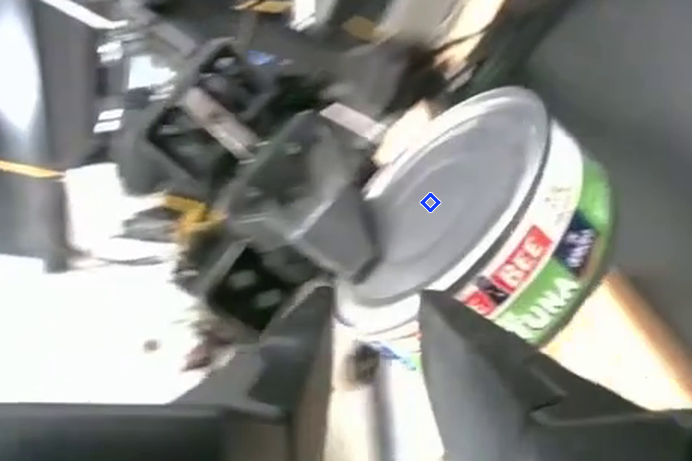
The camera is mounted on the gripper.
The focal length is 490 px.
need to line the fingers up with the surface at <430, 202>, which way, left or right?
right

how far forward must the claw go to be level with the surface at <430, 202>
approx. 0.078 m

